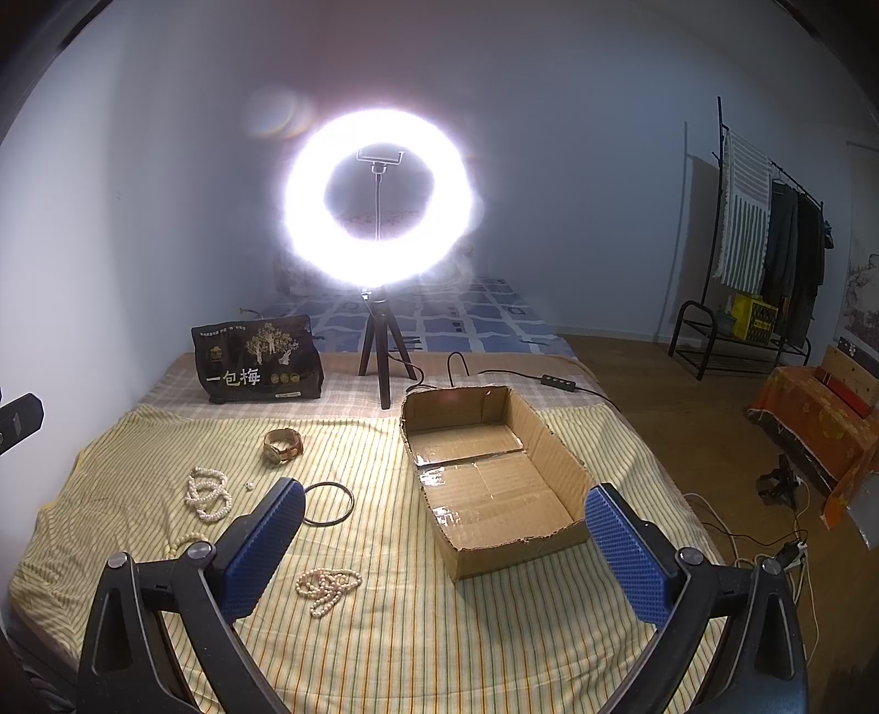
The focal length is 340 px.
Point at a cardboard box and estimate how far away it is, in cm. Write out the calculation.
Pixel: (505, 489)
Endpoints: (422, 492), (565, 446)
Apparent span = sqrt((565 - 422)**2 + (492 - 446)**2) = 150 px
Actual span ~ 18.1 cm
Depth = focal length * actual span / apparent span = 340 * 18.1 / 150 = 41.0 cm
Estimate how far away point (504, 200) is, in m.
1.58
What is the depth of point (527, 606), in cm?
26.0
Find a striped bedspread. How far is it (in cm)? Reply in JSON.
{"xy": [548, 633], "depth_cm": 23.2}
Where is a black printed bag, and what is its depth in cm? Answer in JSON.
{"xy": [251, 360], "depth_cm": 52.4}
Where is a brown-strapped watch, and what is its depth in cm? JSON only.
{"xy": [288, 437], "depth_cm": 46.0}
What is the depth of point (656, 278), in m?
1.78
